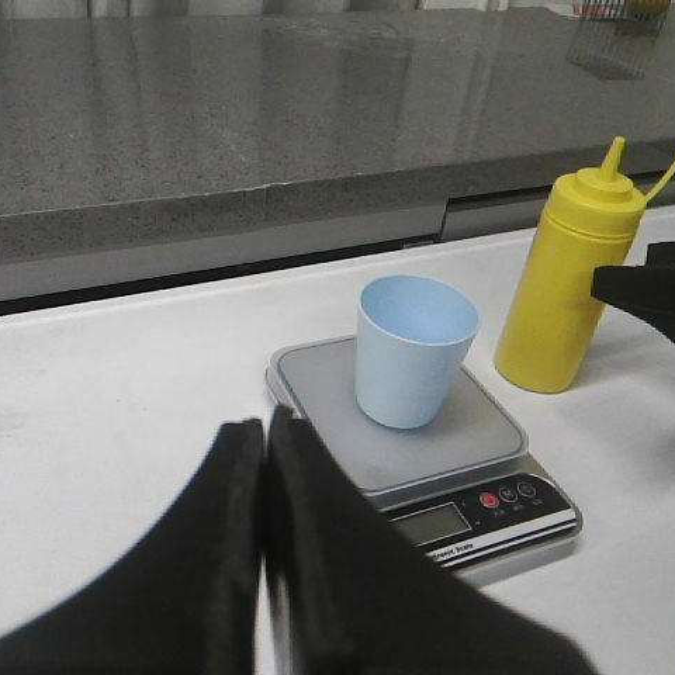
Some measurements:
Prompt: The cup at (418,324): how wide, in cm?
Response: ~6.6 cm

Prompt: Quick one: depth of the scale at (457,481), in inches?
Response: ~17.3 in

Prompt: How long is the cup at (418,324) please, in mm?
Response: ~98 mm

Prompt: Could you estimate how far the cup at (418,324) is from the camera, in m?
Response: ~0.460 m

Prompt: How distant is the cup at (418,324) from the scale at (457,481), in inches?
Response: ~4.1 in

